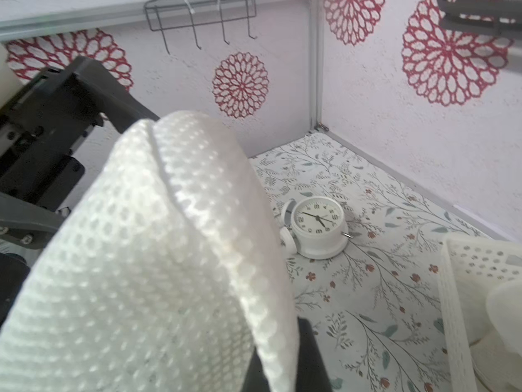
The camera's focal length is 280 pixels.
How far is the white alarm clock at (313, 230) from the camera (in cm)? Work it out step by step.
True size ≈ 11.9 cm
Edges: (309, 197), (318, 259)
Size in pixels = √((318 − 309)² + (259 − 197)²) = 63 px
Distance from the camera = focal length × true size / size in pixels = 280 × 11.9 / 63 = 52.9 cm
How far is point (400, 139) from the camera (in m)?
0.701
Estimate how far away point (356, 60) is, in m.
0.737
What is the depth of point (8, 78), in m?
0.191
